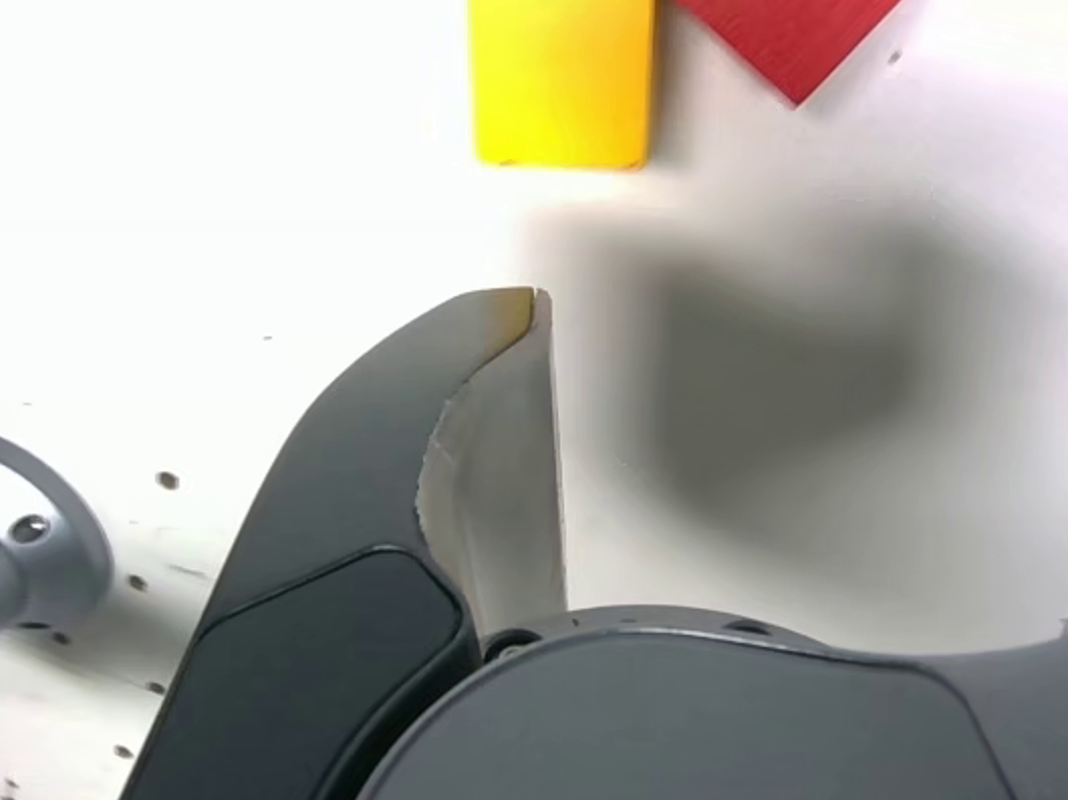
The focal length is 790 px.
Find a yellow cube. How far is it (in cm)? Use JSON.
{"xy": [559, 41], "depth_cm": 17.0}
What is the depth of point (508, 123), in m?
0.180
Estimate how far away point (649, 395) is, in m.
0.252
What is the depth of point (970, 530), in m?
0.254
